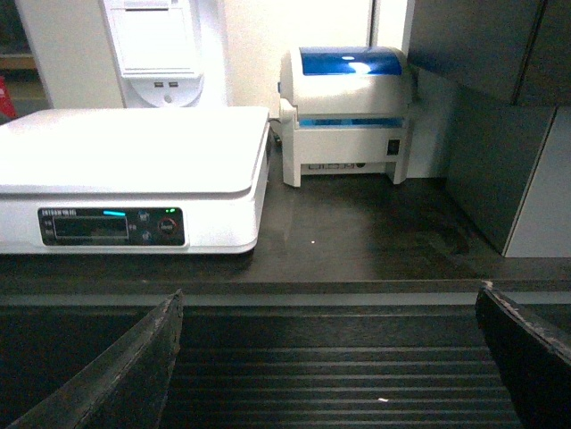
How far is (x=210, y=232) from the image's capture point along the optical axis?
330mm

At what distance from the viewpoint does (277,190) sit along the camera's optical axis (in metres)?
0.506

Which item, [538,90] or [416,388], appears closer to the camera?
[538,90]

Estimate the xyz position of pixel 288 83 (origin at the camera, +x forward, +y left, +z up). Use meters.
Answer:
(0.465, 0.003, 0.179)

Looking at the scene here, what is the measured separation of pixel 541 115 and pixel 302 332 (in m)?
0.285

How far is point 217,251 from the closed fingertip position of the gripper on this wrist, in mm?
250

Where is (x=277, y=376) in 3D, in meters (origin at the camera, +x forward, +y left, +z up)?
(0.389, 0.014, -0.168)

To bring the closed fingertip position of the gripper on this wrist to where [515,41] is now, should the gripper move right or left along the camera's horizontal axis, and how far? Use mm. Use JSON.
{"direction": "right", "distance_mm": 136}

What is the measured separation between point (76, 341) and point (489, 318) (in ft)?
1.280

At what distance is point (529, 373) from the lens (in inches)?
3.11

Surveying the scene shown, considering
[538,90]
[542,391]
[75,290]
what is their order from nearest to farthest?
[542,391]
[538,90]
[75,290]

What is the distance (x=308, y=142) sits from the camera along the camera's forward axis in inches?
18.68

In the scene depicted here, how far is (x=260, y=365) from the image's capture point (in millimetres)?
382

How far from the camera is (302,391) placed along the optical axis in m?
0.401

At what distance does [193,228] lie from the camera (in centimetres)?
32.6

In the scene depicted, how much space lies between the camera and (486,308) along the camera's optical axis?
94 mm

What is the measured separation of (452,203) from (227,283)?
309mm

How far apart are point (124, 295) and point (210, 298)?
8.1 cm

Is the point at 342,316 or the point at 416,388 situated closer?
the point at 342,316

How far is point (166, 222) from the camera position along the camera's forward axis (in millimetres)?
322

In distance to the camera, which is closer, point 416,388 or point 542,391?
point 542,391

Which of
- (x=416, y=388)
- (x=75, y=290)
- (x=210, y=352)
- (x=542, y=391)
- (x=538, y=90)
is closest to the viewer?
(x=542, y=391)

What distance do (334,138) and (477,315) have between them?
399 mm

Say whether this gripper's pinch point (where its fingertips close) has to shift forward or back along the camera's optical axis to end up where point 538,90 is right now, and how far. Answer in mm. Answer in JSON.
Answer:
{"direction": "forward", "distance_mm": 127}

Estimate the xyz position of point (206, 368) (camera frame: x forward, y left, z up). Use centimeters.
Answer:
(38.2, 8.9, -15.6)

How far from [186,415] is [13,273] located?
0.238 metres

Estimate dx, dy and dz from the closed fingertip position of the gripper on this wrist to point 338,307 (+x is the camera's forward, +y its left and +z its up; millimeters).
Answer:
(250, -38, -60)
